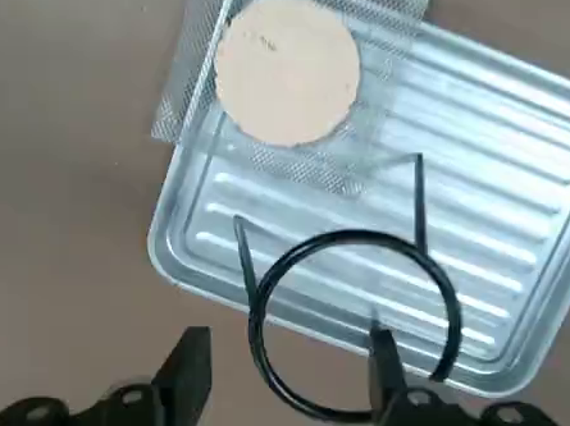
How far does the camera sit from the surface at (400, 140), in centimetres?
29.3 centimetres
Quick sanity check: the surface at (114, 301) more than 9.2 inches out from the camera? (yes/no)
yes
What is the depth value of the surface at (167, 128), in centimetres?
30.3 centimetres
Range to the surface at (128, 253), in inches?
12.9 inches
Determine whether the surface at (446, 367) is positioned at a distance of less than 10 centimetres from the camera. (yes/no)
no
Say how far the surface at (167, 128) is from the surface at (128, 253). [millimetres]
86 millimetres
